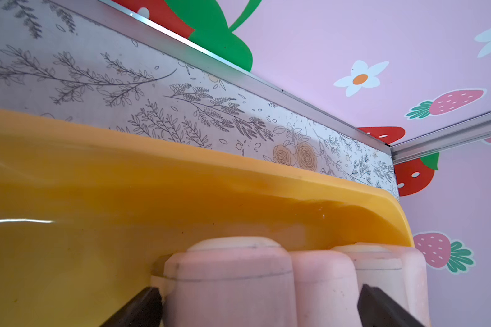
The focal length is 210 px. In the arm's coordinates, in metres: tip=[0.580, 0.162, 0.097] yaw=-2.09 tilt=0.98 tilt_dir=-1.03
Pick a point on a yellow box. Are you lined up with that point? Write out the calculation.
Yellow box: at (94, 193)
Spot straight below the gripper: (199, 287)
Gap right in the picture ~ -0.071 m
Gap up in the picture ~ 0.046 m
Picture right, in the arm's axes = (cos(yaw), sin(yaw)) = (cos(-2.09), sin(-2.09)) = (-0.496, -0.868)
Picture up, in the arm's axes = (-sin(yaw), cos(yaw)) = (0.868, -0.496)
Move = gap right * picture right + gap up * picture up = -0.071 * (-0.496, -0.868) + 0.046 * (0.868, -0.496) = (0.075, 0.039) m
New position = tip + move = (0.580, 0.162) + (0.075, 0.039) = (0.655, 0.201) m
Length of the move = sqrt(0.075**2 + 0.039**2) = 0.085 m
Lined up (within 0.02 m)? 0.085 >= 0.02, so no
